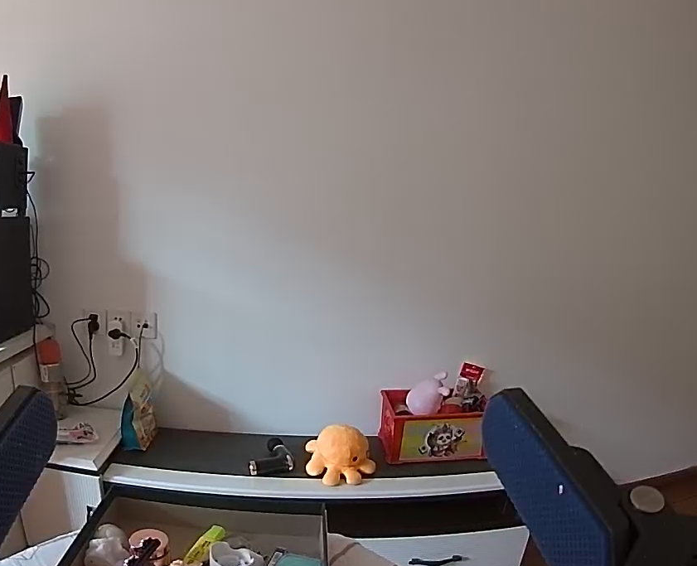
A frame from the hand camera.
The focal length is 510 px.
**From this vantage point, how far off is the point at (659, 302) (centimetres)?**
Approx. 176.2cm

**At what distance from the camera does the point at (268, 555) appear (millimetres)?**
Approx. 566mm

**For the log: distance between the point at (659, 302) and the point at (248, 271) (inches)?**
Approx. 61.9in

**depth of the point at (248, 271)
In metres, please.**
Approx. 1.567m

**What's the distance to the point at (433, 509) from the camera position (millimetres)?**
Approx. 1359mm

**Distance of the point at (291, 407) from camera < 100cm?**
No

